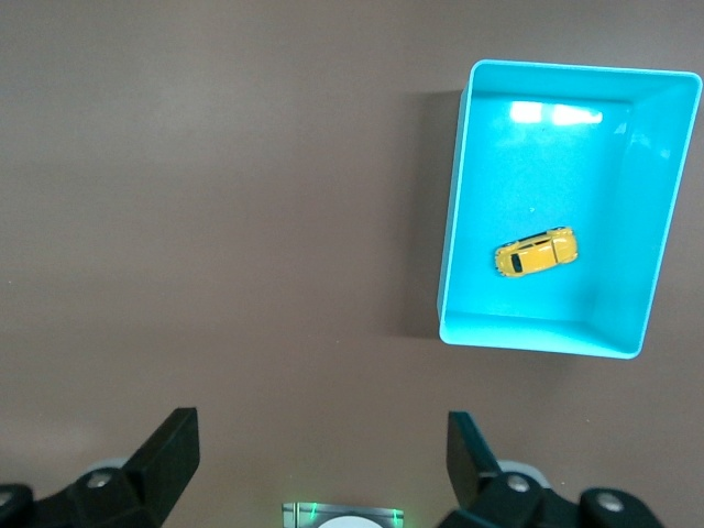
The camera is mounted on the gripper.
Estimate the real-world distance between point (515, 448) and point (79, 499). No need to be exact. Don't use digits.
Six hundred sixty-eight millimetres.
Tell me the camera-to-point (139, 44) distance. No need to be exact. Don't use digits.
Five hundred fifty-six millimetres.
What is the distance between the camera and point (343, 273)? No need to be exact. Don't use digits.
Six hundred five millimetres.
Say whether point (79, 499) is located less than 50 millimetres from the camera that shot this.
No.
